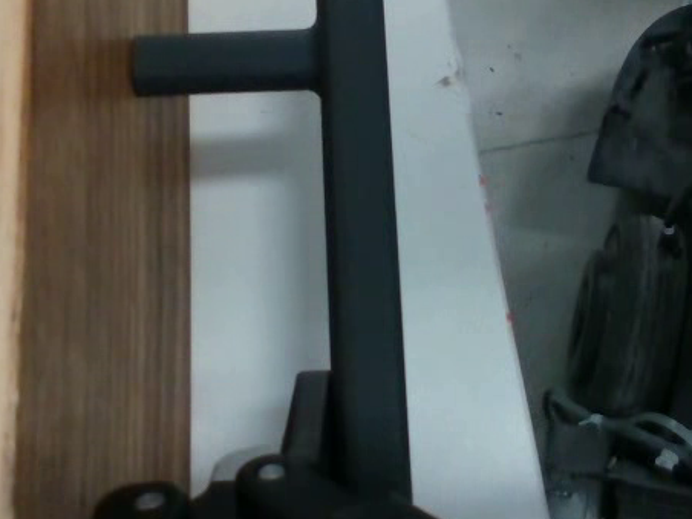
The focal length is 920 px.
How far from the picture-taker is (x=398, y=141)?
0.25 meters

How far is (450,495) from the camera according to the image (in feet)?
0.74

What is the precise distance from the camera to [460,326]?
0.24m

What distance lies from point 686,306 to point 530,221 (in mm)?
194

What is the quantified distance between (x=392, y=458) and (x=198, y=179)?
0.386 ft

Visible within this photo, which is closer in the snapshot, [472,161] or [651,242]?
[472,161]

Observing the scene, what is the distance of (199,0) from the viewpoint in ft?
0.87

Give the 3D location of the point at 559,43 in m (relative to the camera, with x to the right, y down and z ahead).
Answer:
(0.192, -0.194, 0.833)

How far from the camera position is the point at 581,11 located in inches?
33.08

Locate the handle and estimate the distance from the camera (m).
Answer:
(352, 222), 0.171 m

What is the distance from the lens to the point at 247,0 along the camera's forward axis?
0.864 ft

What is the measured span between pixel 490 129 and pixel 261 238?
0.60 meters

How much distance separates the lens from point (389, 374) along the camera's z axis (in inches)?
6.39

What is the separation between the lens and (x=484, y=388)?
23.2 cm

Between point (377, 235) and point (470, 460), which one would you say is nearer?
point (377, 235)

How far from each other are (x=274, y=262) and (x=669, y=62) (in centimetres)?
53.5

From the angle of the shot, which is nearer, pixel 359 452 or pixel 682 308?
pixel 359 452

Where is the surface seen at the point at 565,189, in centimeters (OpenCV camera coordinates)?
(19.0, -6.1, 79.5)
